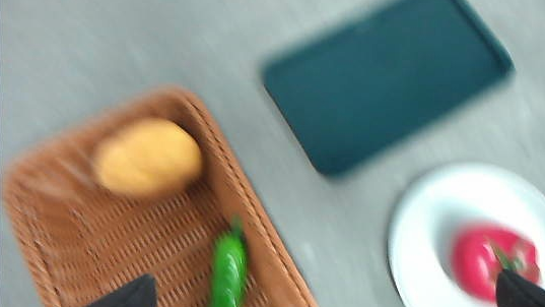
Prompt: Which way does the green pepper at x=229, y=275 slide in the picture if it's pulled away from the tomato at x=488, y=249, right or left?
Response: Left.

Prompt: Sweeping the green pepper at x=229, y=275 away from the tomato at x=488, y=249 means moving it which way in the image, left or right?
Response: Left.

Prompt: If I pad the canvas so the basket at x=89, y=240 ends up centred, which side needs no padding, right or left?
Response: Right.

